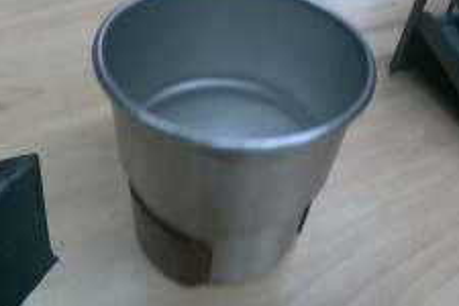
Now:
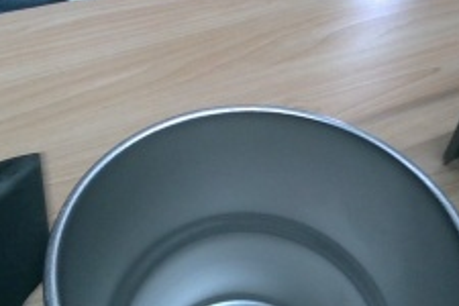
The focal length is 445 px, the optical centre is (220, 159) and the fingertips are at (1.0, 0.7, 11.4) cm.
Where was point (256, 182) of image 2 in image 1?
[234, 42]
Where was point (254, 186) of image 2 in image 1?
[233, 46]
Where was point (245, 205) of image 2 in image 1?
[225, 61]
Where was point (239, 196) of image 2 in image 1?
[221, 54]
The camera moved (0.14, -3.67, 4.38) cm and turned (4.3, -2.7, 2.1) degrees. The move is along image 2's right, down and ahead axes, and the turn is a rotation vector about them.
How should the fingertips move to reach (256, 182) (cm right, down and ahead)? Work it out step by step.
Same point in image 1: (234, 42)
Lens distortion: small
Without the rotation = (234, 42) rotated by (-4.3, 2.7, -2.1) degrees = (251, 76)
Disparity in y = 76 - 182 = -106 px
Pixels from centre = 76 - 159 = -83 px
Depth = (focal length * move down - pixels from centre * move ahead) / disparity = (445 * (-3.67) - (-83) * 4.38) / (-106) = (-1633.15 - (-363.54)) / (-106) = -1269.61 / (-106) = 12.0 cm
Right of the camera = (x - centre x) * depth / focal length = (256 - 220) * 12.0 / 445 = 1.0 cm
Down from the camera = (y - centre y) * depth / focal length = (182 - 159) * 12.0 / 445 = 0.6 cm
From the fingertips = (right, down, depth) - fingertips = (1.0, 0.6, 12.0) - (1.0, 0.7, 11.4) = (0.0, -0.1, 0.6) cm
Is that point where the fingertips would close? maybe
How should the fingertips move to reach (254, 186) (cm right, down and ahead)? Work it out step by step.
Same point in image 1: (233, 46)
Lens distortion: small
Without the rotation = (233, 46) rotated by (-4.3, 2.7, -2.1) degrees = (250, 80)
Disparity in y = 80 - 186 = -106 px
Pixels from centre = 80 - 159 = -79 px
Depth = (focal length * move down - pixels from centre * move ahead) / disparity = (445 * (-3.67) - (-79) * 4.38) / (-106) = (-1633.15 - (-346.02)) / (-106) = -1287.13 / (-106) = 12.1 cm
Right of the camera = (x - centre x) * depth / focal length = (254 - 220) * 12.1 / 445 = 0.9 cm
Down from the camera = (y - centre y) * depth / focal length = (186 - 159) * 12.1 / 445 = 0.7 cm
From the fingertips = (right, down, depth) - fingertips = (0.9, 0.7, 12.1) - (1.0, 0.7, 11.4) = (-0.1, 0.0, 0.7) cm
Is that point where the fingertips would close? maybe
